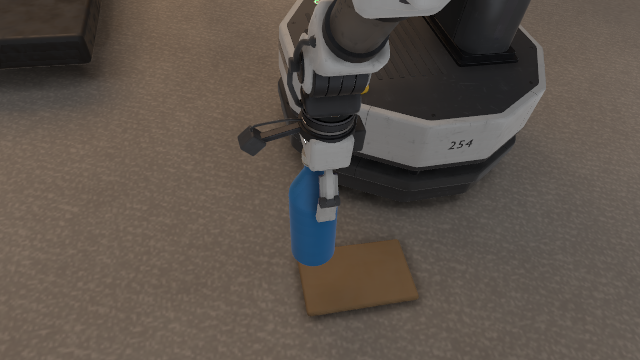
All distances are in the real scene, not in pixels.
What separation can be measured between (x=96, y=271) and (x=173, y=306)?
16.3 cm

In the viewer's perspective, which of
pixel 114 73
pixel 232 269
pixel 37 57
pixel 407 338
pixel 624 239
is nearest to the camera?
pixel 407 338

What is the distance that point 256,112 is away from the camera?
43.10 inches

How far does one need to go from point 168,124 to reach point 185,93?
4.79 inches

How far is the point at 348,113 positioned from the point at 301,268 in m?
0.41

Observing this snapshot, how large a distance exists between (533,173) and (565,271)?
0.26m

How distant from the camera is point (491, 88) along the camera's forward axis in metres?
0.81

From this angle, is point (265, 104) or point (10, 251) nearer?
point (10, 251)

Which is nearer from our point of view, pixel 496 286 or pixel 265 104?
pixel 496 286

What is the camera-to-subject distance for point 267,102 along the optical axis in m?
1.12

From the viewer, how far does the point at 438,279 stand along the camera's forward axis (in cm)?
82.7

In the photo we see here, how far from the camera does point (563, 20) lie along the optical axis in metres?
1.55

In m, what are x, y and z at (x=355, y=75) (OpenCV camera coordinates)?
(0.035, -0.104, 0.427)

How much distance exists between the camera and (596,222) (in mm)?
951

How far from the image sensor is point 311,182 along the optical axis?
22.67 inches

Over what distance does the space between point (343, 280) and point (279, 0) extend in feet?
3.50

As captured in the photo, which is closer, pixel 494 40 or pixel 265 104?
pixel 494 40

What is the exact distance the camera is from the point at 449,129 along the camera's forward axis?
0.74 m

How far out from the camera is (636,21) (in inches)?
62.58

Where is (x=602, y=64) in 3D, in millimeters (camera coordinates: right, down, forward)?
(904, -370, 1378)

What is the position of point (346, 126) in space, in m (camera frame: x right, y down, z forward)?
(0.030, -0.061, 0.487)

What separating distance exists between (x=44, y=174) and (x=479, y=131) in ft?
2.90

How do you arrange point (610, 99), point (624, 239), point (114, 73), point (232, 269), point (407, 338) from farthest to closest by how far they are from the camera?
1. point (610, 99)
2. point (114, 73)
3. point (624, 239)
4. point (232, 269)
5. point (407, 338)
